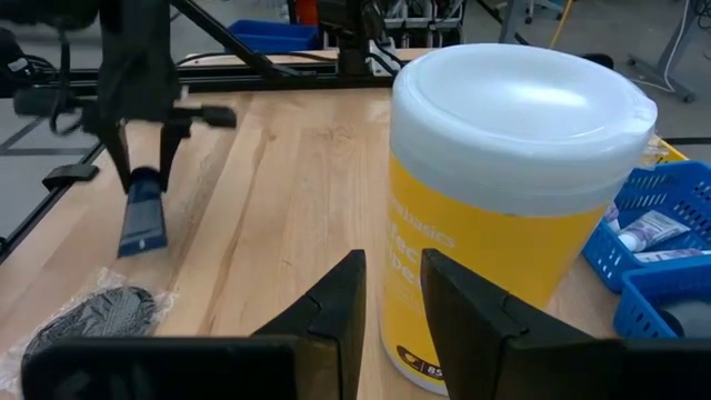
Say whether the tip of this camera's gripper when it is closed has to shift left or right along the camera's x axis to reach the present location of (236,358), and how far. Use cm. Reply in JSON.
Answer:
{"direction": "left", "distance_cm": 2.2}

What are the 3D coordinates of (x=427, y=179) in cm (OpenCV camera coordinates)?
(2.8, -0.9, 14.6)

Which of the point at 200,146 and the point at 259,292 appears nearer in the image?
the point at 259,292

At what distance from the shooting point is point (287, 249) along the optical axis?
36.6 centimetres

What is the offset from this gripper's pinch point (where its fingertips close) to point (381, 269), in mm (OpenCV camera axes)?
(12, 47, 236)

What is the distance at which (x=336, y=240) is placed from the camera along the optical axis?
0.373 meters

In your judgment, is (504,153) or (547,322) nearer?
(547,322)

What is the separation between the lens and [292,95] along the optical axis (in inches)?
24.44

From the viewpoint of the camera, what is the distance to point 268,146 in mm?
503

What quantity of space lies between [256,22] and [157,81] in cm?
238.8

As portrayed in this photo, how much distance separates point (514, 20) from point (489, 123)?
2.748 metres

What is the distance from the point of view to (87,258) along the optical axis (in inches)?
14.16

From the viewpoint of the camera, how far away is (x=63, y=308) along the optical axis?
31.7 cm

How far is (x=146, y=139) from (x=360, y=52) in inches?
14.26

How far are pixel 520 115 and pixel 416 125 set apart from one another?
0.039 meters

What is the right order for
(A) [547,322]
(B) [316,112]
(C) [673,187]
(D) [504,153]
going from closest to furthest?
1. (A) [547,322]
2. (D) [504,153]
3. (C) [673,187]
4. (B) [316,112]

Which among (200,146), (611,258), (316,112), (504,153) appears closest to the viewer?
(504,153)

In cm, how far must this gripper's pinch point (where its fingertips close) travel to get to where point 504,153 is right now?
5.5

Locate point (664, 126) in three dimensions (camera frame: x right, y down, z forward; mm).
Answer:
(1806, -441, 2092)

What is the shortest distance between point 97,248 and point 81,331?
10.6cm

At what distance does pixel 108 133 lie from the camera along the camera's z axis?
0.340m

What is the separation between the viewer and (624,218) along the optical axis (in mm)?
380

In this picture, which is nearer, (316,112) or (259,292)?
(259,292)

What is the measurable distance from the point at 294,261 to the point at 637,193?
36.3 cm

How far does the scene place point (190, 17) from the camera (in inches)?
21.44

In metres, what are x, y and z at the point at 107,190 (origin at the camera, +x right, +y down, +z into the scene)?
(-0.308, -0.013, 0.438)

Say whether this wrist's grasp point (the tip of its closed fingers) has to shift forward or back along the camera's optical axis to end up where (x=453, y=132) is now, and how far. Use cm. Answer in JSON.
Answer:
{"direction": "forward", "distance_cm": 2.2}
